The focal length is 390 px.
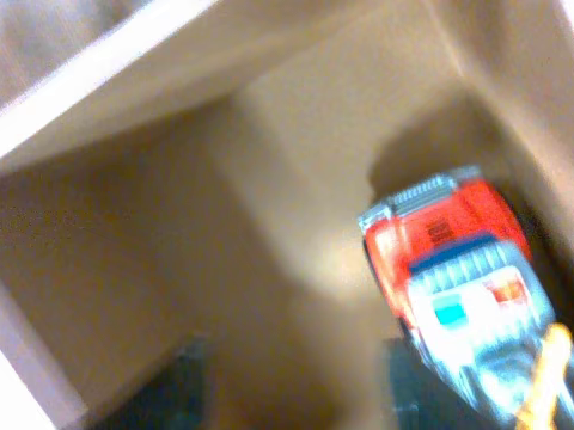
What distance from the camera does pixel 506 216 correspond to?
0.446 ft

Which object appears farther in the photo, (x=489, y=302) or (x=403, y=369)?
(x=489, y=302)

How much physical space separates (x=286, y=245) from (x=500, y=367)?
113mm

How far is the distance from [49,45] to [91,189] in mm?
79

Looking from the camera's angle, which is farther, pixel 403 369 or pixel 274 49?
pixel 274 49

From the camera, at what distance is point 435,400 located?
65mm

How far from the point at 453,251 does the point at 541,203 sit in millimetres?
63

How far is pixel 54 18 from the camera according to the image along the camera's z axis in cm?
20.3

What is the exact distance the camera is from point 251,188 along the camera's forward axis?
20.4cm

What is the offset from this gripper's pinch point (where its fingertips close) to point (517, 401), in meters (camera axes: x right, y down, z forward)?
(0.074, 0.028, 0.032)

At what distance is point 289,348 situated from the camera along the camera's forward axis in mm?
219

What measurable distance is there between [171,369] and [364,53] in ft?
0.526

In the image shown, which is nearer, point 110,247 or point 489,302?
point 489,302

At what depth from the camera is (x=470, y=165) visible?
0.181 meters

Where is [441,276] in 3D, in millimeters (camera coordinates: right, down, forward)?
(52, 21, 128)

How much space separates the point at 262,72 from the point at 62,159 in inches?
3.84

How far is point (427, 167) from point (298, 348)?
120 mm

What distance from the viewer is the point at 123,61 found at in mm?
111

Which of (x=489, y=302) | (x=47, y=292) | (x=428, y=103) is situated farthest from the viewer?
(x=428, y=103)

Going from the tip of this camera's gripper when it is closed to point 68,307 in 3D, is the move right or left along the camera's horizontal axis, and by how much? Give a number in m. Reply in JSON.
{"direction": "left", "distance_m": 0.093}

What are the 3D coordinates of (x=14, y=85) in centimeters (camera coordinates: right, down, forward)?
(-14.9, -7.1, 21.6)

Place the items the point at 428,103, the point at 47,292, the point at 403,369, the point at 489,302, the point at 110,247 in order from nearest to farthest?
the point at 403,369
the point at 489,302
the point at 47,292
the point at 428,103
the point at 110,247

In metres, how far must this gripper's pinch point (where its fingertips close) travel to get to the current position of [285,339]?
0.129

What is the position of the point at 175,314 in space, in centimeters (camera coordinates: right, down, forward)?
(-6.3, 5.7, 22.3)

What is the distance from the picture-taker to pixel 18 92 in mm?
216

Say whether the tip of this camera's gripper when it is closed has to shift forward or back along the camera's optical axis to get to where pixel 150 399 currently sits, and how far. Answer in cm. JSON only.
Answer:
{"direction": "back", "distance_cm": 3.2}

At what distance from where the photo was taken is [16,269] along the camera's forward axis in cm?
14.8
